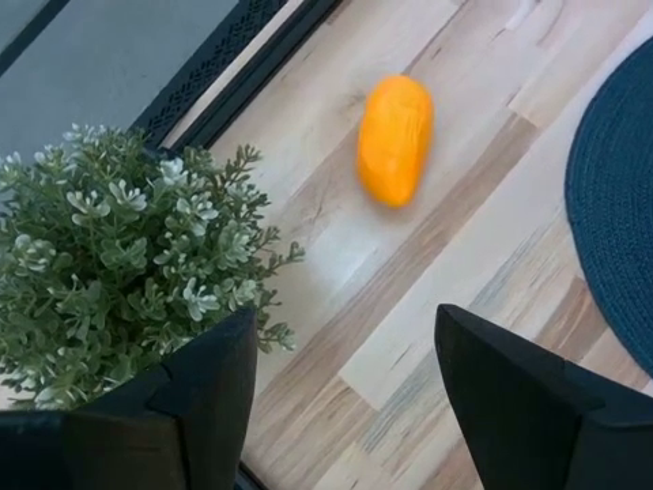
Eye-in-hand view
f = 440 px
1. the orange pepper at (399, 109) less than 60 cm from the end effector fingertips
Return a boolean.
true
2. If the hand keeps moving straight where it points, how far until the fingertips are level with the bushy potted plant?
9.6 cm
3. Would the gripper have to move left or right to meet the bushy potted plant?
left
